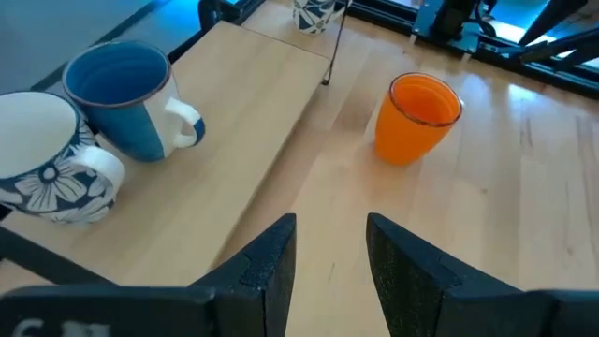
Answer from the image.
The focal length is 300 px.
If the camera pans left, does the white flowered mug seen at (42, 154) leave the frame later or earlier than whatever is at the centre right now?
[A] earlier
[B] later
B
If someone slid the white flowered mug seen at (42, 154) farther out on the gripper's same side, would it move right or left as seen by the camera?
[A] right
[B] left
B
